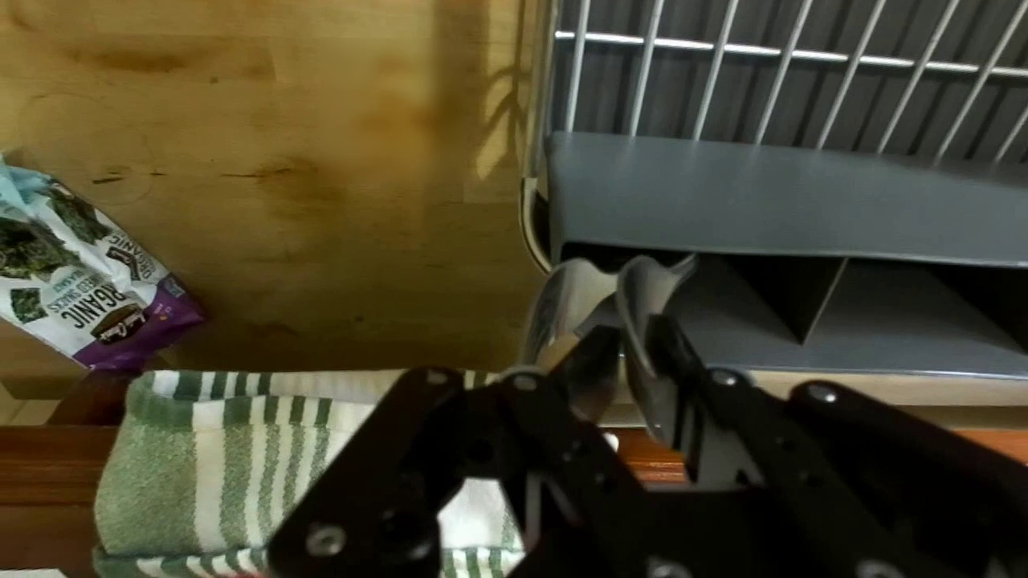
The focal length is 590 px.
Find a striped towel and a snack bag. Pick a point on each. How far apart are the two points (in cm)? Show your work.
Striped towel: at (234, 436), depth ~ 26.5 cm
Snack bag: at (91, 294), depth ~ 35.0 cm
Gap across the image ~ 14.1 cm
Depth gap = 35.0 - 26.5 = 8.5 cm
Distance = sqrt(gap across the image**2 + depth gap**2) = sqrt(14.1**2 + 8.5**2) = 16.5 cm
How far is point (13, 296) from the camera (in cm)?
34.5
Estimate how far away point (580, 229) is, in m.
0.193
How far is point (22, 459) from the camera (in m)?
0.283
